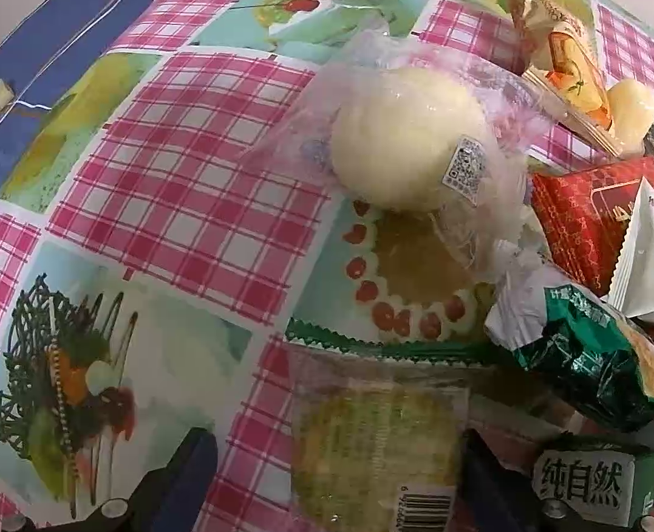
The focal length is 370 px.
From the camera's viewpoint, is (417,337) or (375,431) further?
(417,337)

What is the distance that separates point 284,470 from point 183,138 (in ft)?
0.460

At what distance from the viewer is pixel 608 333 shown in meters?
0.071

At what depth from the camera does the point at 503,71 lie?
10.4 cm

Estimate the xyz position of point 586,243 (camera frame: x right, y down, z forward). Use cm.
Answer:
(10.2, -1.4, 12.3)

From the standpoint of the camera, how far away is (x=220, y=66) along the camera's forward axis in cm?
16.8

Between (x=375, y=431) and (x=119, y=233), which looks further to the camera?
(x=119, y=233)

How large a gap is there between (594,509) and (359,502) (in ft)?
0.235

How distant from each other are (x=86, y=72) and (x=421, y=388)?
0.845ft

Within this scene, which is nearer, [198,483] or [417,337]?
[198,483]

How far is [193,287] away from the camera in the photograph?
5.03 inches

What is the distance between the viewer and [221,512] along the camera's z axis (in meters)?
0.101

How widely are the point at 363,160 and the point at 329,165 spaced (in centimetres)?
3.6

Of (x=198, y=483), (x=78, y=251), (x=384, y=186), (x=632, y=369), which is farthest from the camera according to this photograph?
(x=78, y=251)

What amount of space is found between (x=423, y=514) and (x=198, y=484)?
6.5 centimetres

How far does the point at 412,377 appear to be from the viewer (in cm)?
9.7

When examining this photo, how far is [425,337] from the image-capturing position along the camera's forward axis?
12.0 centimetres

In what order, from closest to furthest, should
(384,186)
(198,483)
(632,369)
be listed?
(632,369) → (198,483) → (384,186)

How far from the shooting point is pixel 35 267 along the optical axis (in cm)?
13.3

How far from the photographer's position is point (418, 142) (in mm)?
102

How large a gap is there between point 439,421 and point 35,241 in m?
0.183

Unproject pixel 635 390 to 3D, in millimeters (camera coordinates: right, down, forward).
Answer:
(77, 26, 66)

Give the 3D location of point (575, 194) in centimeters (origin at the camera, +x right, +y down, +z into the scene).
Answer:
(10.0, -3.4, 12.6)
